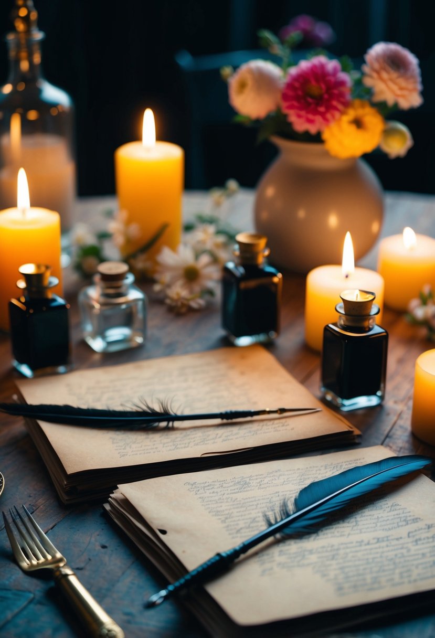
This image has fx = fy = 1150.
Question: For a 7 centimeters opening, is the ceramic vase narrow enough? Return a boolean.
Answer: False

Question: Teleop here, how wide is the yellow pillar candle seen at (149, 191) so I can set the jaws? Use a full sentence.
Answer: The true width of the yellow pillar candle seen at (149, 191) is 6.7 centimeters.

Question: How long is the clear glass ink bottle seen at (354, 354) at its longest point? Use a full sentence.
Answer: The actual length of the clear glass ink bottle seen at (354, 354) is close to 9.3 centimeters.

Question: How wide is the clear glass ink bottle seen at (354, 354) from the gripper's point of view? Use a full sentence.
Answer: To fit around the clear glass ink bottle seen at (354, 354), the fingers should spread 4.9 centimeters.

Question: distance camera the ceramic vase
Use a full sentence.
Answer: From the lens, the ceramic vase is about 112.1 centimeters away.

